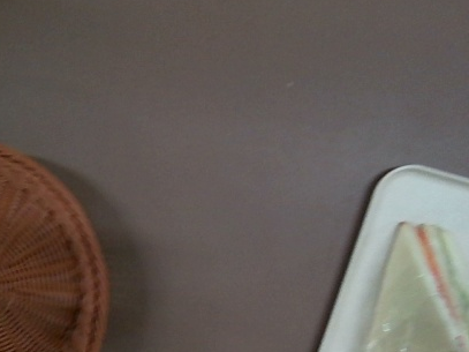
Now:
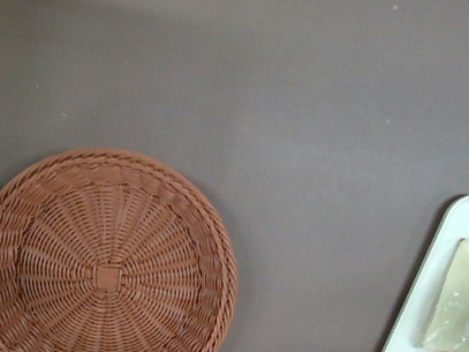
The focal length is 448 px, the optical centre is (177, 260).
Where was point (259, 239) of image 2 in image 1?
[150, 235]
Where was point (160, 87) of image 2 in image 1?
[24, 69]
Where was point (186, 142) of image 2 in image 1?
[56, 128]
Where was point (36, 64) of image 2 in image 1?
out of view
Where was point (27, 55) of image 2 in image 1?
out of view
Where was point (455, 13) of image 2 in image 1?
out of view
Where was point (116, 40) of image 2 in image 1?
out of view
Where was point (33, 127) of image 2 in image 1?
out of view
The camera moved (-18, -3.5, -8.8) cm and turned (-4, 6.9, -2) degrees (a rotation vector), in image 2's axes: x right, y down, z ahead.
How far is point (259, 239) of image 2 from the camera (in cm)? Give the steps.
In image 1: (150, 235)
Lens distortion: small
With the camera's turn undone = (150, 235) rotated by (4, -6.9, 2) degrees = (96, 201)
Disparity in x = 96 − 259 = -163 px
Pixels from centre = 96 − 177 = -81 px
Depth = (focal length × move right − pixels from centre × move ahead) ÷ disparity = (448 × (-18) − (-81) × (-8.8)) ÷ (-163) = (-8064 − 712.8) ÷ (-163) = -8776.8 ÷ (-163) = 53.8 cm
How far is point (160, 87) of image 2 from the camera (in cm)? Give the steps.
In image 1: (24, 69)
Lens distortion: small
With the camera's turn undone = (24, 69) rotated by (4, -6.9, 2) degrees = (-38, 13)
Disparity in x = -38 − 160 = -198 px
Pixels from centre = -38 − 177 = -215 px
Depth = (focal length × move right − pixels from centre × move ahead) ÷ disparity = (448 × (-18) − (-215) × (-8.8)) ÷ (-198) = (-8064 − 1892) ÷ (-198) = -9956 ÷ (-198) = 50.3 cm
